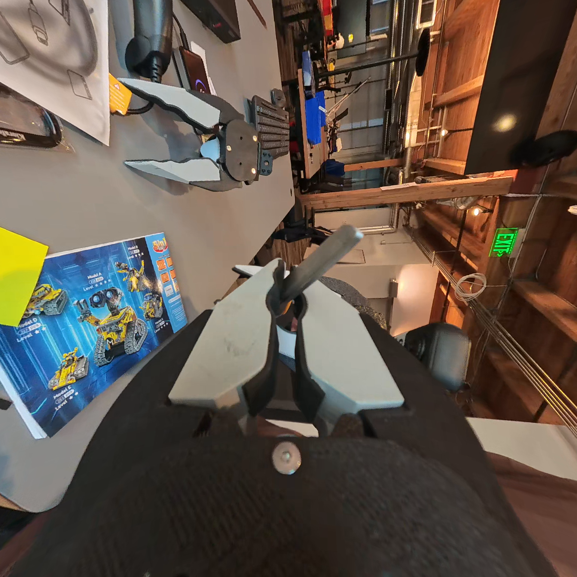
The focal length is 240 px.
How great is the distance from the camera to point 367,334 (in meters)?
0.08

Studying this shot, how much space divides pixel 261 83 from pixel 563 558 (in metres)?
1.02

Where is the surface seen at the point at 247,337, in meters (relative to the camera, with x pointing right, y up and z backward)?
(-0.014, -0.017, -0.083)

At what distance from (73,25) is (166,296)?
0.25 m

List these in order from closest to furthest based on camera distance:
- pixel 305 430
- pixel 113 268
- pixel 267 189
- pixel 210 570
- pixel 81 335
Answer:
pixel 210 570 < pixel 81 335 < pixel 113 268 < pixel 267 189 < pixel 305 430

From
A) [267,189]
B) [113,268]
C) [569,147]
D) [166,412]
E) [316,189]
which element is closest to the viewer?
[166,412]

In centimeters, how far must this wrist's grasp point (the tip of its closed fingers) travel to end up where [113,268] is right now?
19.4

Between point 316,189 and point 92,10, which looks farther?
point 316,189

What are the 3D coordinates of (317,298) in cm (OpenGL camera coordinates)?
(1.2, -0.4, -10.2)

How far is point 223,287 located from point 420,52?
12.475 feet

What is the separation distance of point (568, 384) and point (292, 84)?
420.2cm

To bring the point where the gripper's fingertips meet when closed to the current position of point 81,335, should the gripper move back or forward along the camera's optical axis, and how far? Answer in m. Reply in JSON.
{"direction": "forward", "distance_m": 0.057}

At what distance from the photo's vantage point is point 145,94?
9.81 inches

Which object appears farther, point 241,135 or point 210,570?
point 241,135

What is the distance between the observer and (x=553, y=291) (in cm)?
293.5

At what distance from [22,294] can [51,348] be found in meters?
0.05

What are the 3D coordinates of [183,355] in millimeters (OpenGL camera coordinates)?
(-33, -21, -76)

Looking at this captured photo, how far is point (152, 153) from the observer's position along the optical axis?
30.0cm

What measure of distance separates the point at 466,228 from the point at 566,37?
3.06m

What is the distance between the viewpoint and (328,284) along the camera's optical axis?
0.23 meters

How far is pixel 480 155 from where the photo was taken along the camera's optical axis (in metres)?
2.68

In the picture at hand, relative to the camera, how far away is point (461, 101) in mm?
4794

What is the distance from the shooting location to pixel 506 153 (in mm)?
2632

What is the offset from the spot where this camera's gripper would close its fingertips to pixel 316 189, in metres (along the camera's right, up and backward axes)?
(0.442, 1.559, -3.695)

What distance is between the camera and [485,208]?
4034mm

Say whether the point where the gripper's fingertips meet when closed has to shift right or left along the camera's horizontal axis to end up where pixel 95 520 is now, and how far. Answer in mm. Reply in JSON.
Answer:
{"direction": "left", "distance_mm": 33}

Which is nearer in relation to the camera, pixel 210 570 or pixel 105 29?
pixel 210 570
